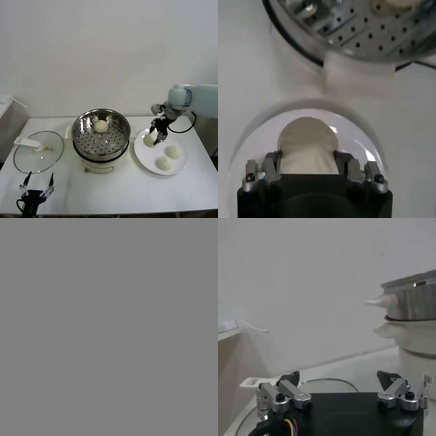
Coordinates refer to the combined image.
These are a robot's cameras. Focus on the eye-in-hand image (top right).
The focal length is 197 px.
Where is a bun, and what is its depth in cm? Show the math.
Pixel: (306, 145)
Edges: (278, 144), (338, 145)
Size in the image = √((338 − 278)² + (145 − 144)²) = 60 px
Physical size ≈ 7.2 cm
Depth = focal length × physical size / size in the image = 197 × 7.2 / 60 = 23.6 cm
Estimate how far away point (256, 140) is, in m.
0.38
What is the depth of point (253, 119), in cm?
40.3
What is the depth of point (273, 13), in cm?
25.5
